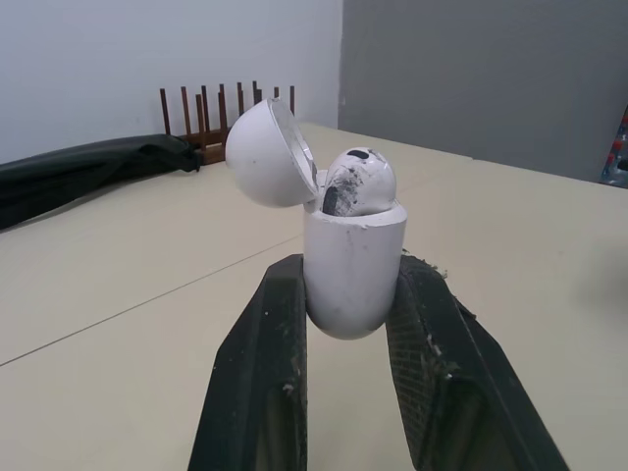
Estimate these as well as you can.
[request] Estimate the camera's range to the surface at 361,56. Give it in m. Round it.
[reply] Roughly 0.82 m from the viewpoint.
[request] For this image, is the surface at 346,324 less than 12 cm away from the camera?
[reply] Yes.
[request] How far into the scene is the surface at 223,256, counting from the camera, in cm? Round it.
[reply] The camera is 32 cm from the surface at 223,256.
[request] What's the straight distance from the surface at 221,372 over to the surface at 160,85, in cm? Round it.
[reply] 66 cm or so.
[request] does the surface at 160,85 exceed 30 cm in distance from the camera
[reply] Yes.
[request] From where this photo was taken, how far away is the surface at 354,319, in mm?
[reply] Depth: 77 mm.
